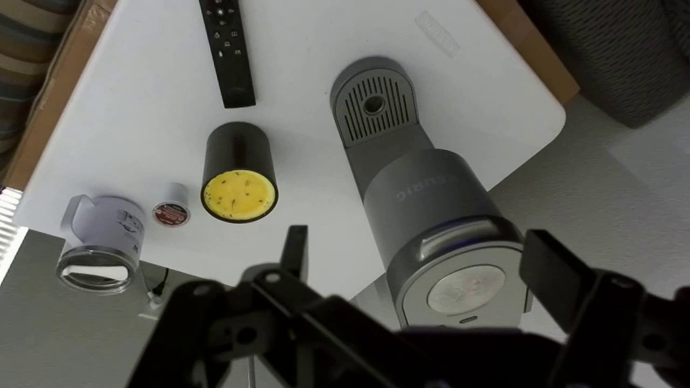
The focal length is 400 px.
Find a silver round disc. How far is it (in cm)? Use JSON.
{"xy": [463, 291], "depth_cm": 30.4}
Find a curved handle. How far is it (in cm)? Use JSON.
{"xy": [82, 198], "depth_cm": 51.2}
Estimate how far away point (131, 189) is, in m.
0.554
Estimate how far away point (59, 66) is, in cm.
45.8
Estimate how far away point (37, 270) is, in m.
0.920
